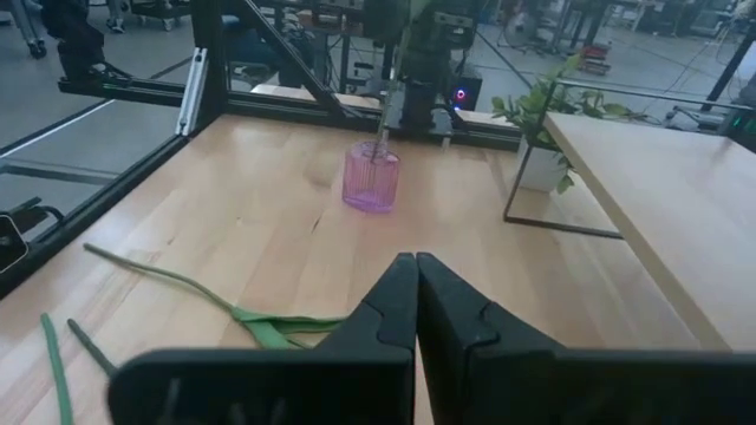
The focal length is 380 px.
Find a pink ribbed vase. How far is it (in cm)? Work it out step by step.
Position in the image: (371, 169)
Edge pixels: (367, 211), (374, 143)
Size in the image = sqrt((374 - 367)^2 + (211 - 143)^2) = 68 px
Actual size ≈ 8.4 cm
Distance from the camera = focal length * actual size / size in the image = 380 * 8.4 / 68 = 46.9 cm
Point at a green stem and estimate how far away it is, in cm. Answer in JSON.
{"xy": [59, 371], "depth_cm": 26.2}
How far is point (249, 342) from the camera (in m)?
0.30
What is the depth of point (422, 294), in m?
0.09
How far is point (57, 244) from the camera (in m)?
0.36
